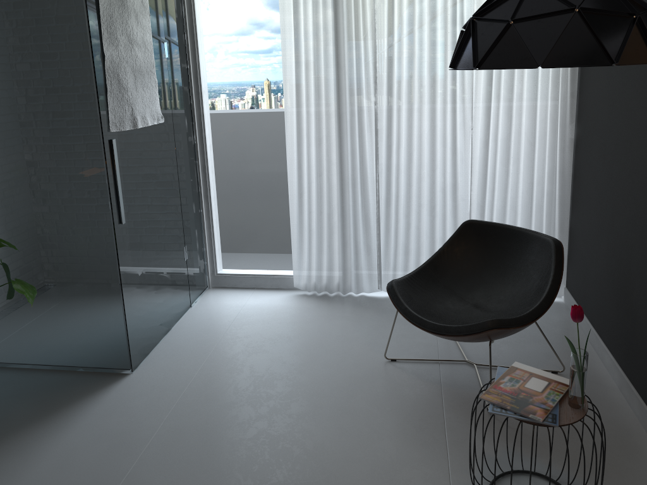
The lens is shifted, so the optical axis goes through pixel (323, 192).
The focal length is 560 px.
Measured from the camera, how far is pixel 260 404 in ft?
8.90

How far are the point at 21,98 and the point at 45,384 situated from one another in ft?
4.91

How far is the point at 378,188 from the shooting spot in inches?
148

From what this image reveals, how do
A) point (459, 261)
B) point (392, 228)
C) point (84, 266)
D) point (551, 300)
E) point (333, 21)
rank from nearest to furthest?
1. point (551, 300)
2. point (84, 266)
3. point (459, 261)
4. point (333, 21)
5. point (392, 228)

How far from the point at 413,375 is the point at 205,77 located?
2390mm

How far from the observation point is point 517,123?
3522 millimetres

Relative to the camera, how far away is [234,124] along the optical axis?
393cm

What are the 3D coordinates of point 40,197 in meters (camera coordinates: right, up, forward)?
(-1.46, -0.03, 2.88)

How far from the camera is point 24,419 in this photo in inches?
105

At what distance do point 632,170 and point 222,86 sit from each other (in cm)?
258

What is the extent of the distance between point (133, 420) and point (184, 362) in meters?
0.53

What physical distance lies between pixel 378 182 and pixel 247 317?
1240 mm

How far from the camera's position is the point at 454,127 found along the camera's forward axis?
354 cm

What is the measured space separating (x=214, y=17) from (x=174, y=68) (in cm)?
49

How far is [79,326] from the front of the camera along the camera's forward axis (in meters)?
3.02

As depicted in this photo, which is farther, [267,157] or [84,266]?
[267,157]

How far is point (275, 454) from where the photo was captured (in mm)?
2360

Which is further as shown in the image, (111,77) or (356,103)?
(356,103)

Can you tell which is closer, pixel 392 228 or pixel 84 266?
pixel 84 266

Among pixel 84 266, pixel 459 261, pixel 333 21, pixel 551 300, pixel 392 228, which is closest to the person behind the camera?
pixel 551 300

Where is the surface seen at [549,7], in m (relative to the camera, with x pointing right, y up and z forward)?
(0.60, 0.49, 1.47)

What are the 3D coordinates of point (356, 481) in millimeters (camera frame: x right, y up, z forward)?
(130, -1134, 2190)

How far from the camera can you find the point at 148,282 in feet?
10.6
